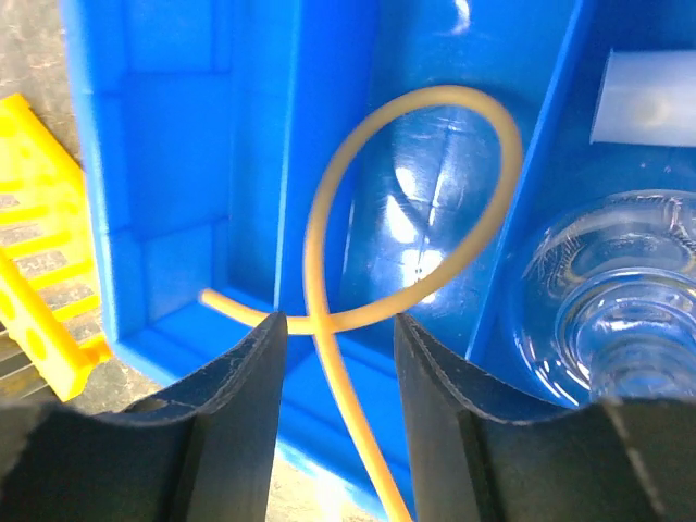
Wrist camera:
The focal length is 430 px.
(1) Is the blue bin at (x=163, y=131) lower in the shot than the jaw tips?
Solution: no
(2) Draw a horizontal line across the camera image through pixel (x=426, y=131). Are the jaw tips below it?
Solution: yes
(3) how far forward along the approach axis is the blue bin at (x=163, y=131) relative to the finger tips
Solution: 9.6 cm
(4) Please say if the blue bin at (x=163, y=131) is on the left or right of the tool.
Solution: left
